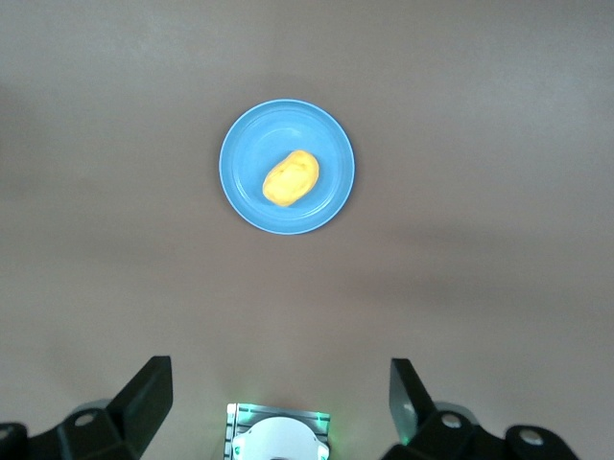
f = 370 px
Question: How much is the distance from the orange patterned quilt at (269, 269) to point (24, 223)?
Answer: I can't answer that: there isn't an orange patterned quilt in the photo.

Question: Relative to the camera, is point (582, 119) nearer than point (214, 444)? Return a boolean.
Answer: true

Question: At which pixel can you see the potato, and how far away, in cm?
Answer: (292, 178), 52.1 cm

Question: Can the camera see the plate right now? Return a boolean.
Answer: true

